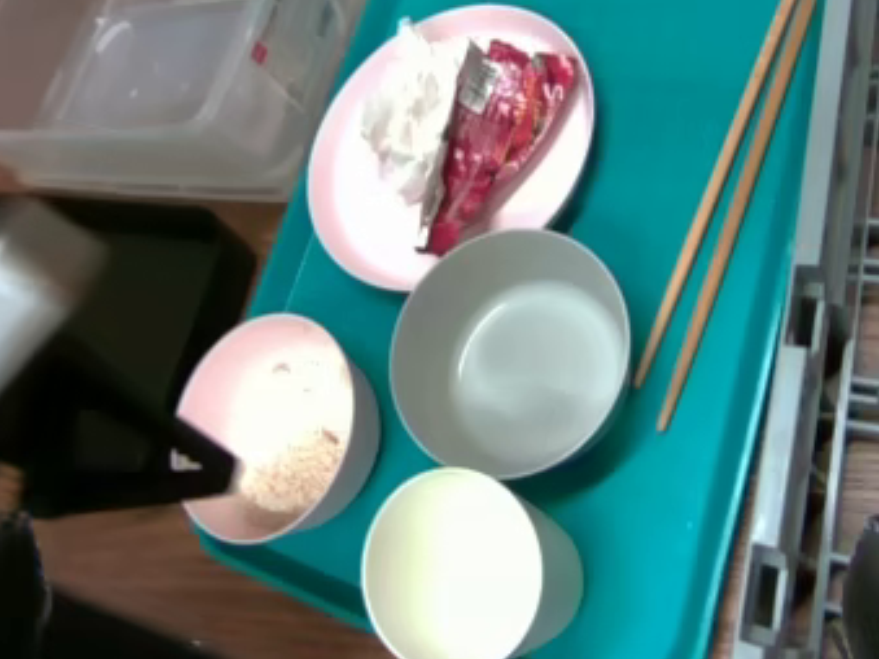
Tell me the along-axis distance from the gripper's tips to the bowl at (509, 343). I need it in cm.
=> 30.4 centimeters
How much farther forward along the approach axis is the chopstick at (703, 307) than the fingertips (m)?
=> 0.278 meters
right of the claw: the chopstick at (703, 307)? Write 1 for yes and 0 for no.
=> 1
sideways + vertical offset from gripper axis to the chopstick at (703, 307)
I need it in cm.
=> 12.1 centimeters to the right; 11.7 centimeters down
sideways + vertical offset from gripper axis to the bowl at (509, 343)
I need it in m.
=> 0.033 meters to the right; 0.153 meters down
